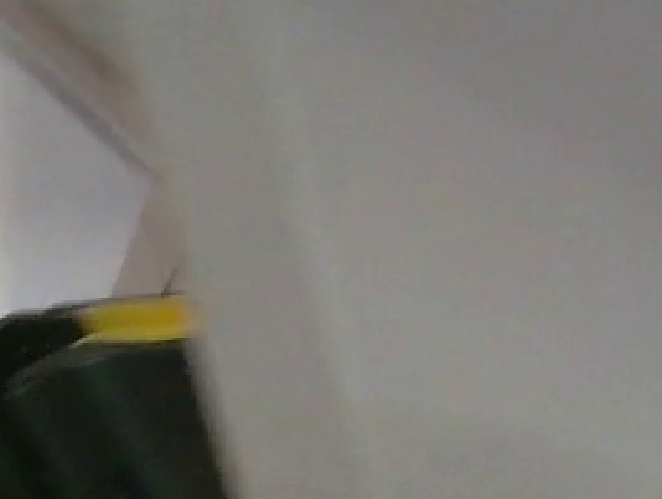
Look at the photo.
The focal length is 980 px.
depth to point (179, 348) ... 0.16 m.
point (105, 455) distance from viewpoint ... 0.16 m.
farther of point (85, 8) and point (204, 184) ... Point (85, 8).
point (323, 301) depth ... 0.15 m.
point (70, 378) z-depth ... 0.16 m.
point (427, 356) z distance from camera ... 0.17 m.
